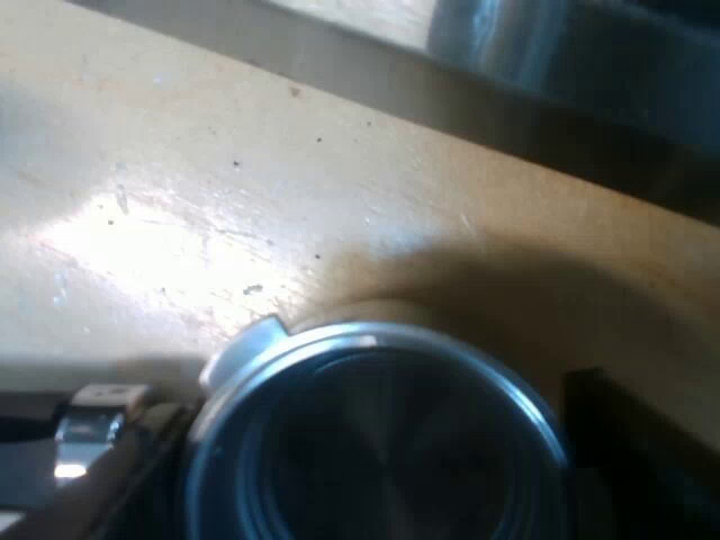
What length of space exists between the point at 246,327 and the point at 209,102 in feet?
0.147

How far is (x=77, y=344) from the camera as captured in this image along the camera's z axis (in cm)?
14.9

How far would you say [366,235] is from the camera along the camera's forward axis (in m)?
0.133

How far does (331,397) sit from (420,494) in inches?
1.02

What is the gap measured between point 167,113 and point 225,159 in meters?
0.015

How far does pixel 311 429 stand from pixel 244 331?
0.089 ft

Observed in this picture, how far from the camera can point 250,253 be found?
138 mm

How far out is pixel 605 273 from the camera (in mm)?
126

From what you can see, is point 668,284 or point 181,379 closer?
point 668,284

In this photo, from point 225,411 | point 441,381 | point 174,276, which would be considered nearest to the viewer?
point 225,411

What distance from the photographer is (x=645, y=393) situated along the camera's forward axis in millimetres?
129

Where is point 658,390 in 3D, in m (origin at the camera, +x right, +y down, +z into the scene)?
(0.053, 0.020, 0.128)

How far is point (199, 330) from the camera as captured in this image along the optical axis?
0.469ft

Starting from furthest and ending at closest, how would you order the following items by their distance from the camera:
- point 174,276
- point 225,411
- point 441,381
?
1. point 174,276
2. point 441,381
3. point 225,411

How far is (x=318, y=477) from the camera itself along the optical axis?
12.5 cm

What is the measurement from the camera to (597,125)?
0.120 m

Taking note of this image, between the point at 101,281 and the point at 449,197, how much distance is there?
75mm

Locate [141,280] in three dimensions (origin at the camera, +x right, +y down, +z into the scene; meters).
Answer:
(-0.048, 0.000, 0.143)

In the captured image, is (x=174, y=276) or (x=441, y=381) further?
(x=174, y=276)

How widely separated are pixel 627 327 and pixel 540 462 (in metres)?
0.035

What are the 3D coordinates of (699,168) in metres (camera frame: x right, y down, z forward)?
(0.056, -0.020, 0.118)

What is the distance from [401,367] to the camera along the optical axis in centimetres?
11.8
